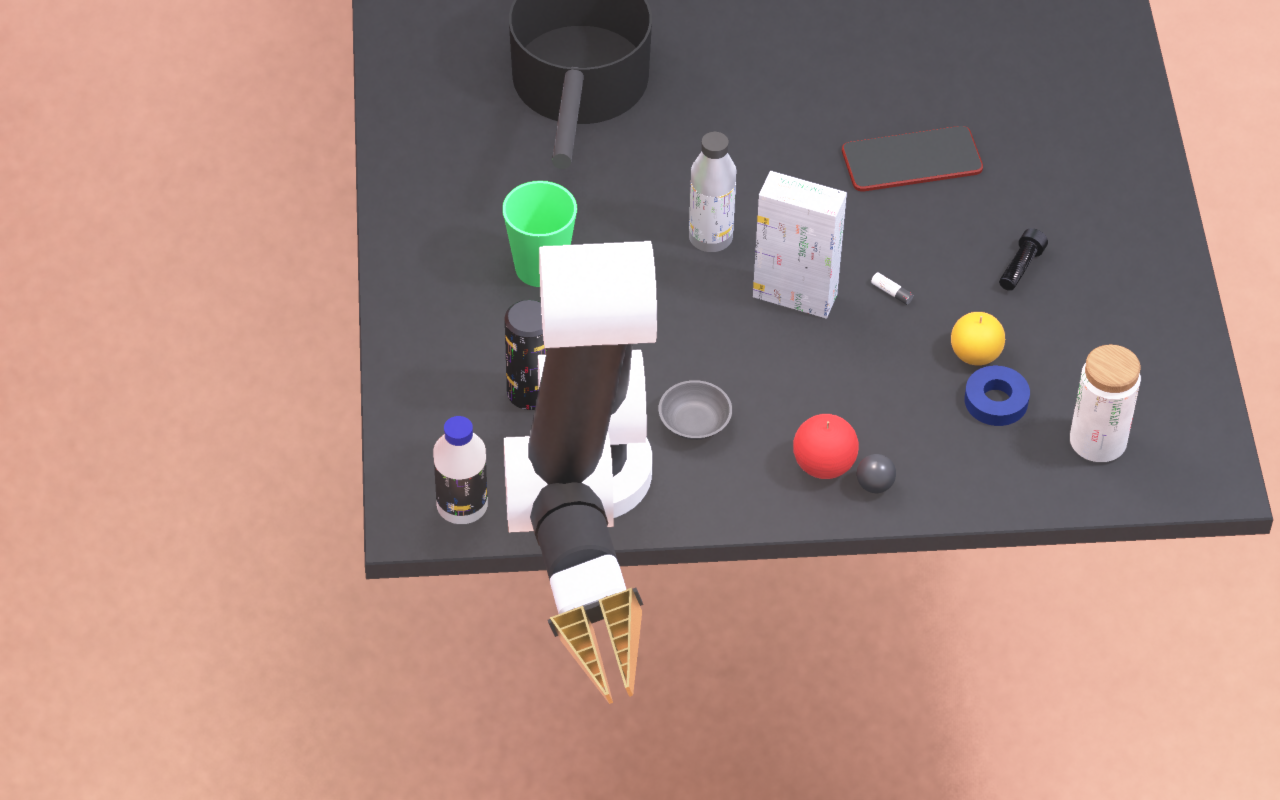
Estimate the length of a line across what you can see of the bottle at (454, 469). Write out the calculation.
True span ≈ 5.3 cm
Edge pixels: (435, 471), (485, 468)
Span in the image = √((485 - 435)² + (471 - 468)²) = 50 px
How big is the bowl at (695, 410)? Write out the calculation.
True span ≈ 7.9 cm
Edge pixels: (659, 410), (731, 410)
Span in the image = 731 - 659 = 72 px
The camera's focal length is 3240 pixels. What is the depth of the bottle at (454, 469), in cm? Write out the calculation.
Distance = focal length × true span / span in the image = 3240 × 5.3 / 50 = 343.4 cm
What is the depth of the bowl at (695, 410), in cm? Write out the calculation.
Distance = focal length × true span / span in the image = 3240 × 7.9 / 72 = 355.5 cm
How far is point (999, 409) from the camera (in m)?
3.576
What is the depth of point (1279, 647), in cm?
440.2
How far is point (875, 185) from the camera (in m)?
3.797
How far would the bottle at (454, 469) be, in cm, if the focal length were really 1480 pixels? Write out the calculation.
Distance = focal length × true span / span in the image = 1480 × 5.3 / 50 = 156.9 cm
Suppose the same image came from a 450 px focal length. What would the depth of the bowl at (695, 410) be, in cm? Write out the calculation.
Distance = focal length × true span / span in the image = 450 × 7.9 / 72 = 49.4 cm
